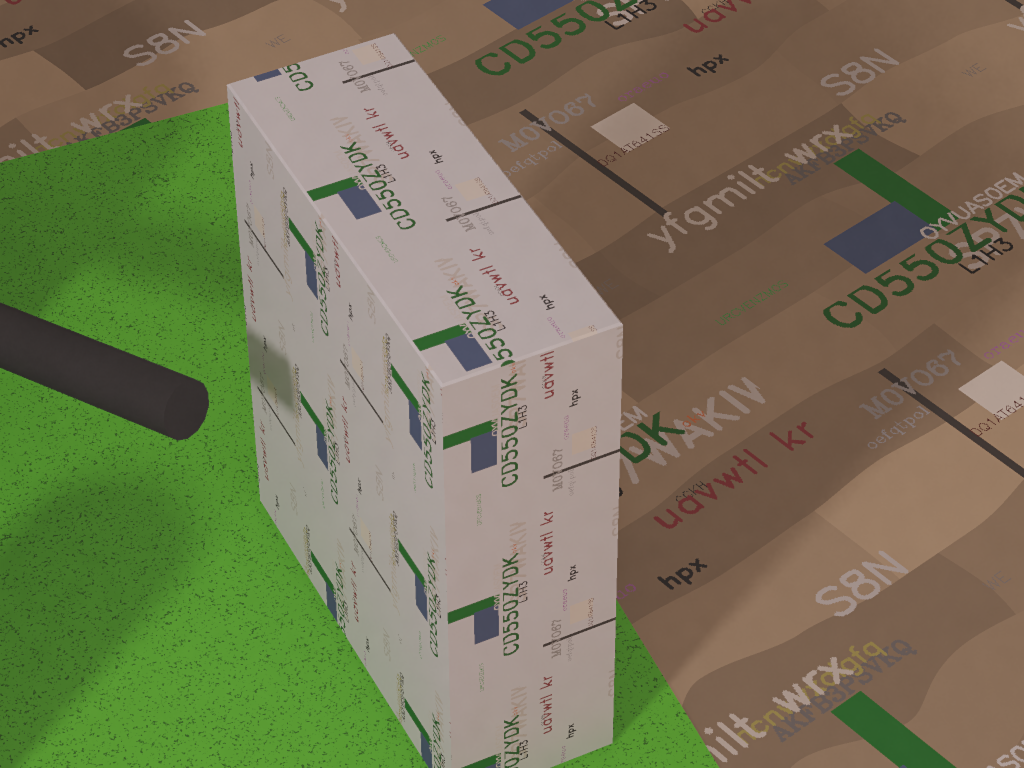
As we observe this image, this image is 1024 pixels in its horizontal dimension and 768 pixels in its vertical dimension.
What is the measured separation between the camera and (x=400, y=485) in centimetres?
110.6

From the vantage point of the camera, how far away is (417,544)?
111.0cm

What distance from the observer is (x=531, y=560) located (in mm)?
1107

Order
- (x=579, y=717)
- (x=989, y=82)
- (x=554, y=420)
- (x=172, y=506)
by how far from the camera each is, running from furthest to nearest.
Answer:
(x=989, y=82)
(x=172, y=506)
(x=579, y=717)
(x=554, y=420)

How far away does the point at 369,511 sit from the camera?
3.773 ft

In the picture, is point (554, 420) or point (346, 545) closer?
point (554, 420)

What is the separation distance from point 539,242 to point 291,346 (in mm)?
131

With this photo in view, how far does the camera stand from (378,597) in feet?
3.85

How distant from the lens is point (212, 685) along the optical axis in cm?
121.6

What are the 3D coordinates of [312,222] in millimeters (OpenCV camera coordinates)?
(-66, -54, 1102)

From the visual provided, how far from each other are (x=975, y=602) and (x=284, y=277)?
0.965 ft

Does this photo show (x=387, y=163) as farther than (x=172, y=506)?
No

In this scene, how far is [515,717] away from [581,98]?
0.39 metres

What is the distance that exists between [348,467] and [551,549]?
89 mm

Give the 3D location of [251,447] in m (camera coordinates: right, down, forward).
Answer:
(-0.103, 0.025, 1.306)

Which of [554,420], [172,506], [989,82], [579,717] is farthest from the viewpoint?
[989,82]

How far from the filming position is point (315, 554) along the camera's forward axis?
1234mm

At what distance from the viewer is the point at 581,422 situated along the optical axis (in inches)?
42.28

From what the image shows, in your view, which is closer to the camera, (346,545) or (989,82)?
(346,545)

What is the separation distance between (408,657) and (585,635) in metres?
0.07

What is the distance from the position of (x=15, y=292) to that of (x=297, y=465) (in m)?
0.21

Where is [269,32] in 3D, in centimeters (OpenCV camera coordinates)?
(-11.0, -15.9, 150.1)

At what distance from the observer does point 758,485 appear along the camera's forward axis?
4.232ft
